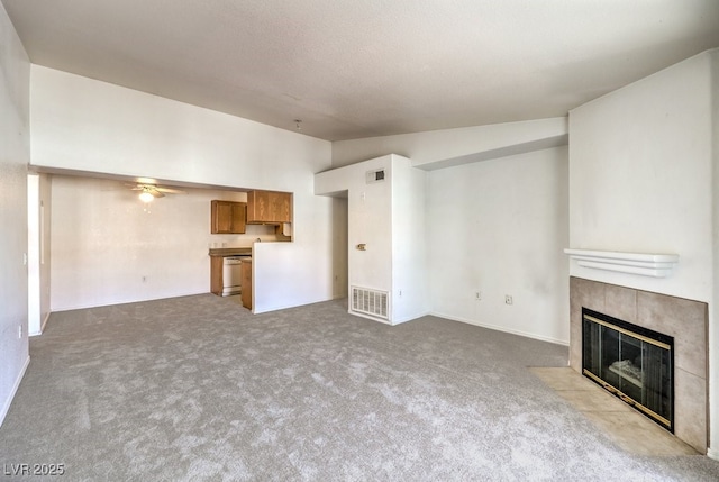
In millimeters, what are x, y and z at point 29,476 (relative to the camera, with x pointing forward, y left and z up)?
(1586, 1741, -1246)

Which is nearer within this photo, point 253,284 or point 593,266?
point 593,266

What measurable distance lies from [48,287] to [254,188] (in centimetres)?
367

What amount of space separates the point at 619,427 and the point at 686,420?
37cm

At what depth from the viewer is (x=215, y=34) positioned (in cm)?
234

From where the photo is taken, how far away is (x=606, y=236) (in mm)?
2605

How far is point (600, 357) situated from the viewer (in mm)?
2676

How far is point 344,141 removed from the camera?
5.58 metres

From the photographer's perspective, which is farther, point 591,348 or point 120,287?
point 120,287

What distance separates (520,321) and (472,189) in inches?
75.3

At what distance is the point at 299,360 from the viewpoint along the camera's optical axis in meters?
3.12

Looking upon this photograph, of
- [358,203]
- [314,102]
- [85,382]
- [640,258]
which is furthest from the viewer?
[358,203]

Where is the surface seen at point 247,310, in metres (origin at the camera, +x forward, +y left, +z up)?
(5.14, 1.91, -1.19)

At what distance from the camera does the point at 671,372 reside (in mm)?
2045

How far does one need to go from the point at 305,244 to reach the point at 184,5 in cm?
391

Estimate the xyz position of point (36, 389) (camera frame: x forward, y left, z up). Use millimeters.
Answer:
(2480, 2668, -1225)

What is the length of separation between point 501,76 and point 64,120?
4.54 meters

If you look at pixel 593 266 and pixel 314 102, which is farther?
pixel 314 102

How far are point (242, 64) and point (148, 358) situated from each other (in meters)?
3.10

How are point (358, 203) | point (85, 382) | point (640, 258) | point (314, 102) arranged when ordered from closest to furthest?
point (640, 258) → point (85, 382) → point (314, 102) → point (358, 203)

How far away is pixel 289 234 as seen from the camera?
219 inches

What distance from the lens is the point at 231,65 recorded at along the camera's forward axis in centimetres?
286

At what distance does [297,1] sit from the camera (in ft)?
6.25
